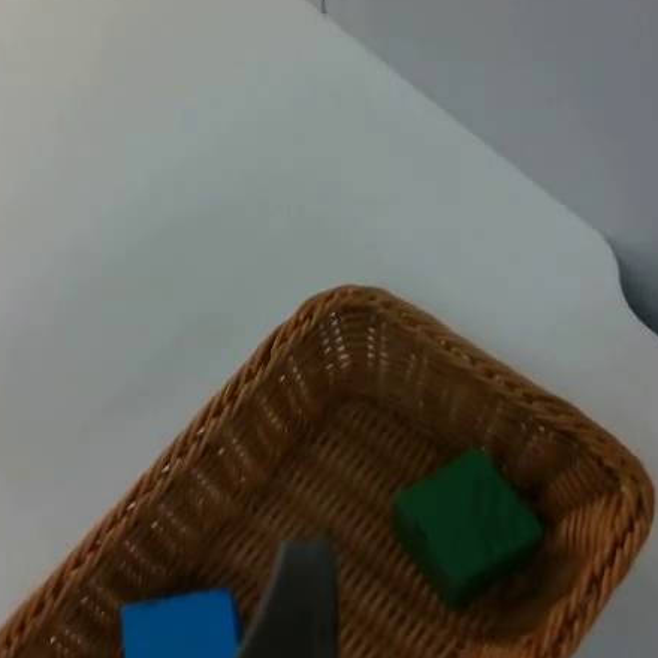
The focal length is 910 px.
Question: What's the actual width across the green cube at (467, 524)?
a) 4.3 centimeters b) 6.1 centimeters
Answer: b

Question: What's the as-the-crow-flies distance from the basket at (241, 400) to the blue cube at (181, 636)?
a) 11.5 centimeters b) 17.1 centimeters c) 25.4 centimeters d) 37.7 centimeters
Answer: a

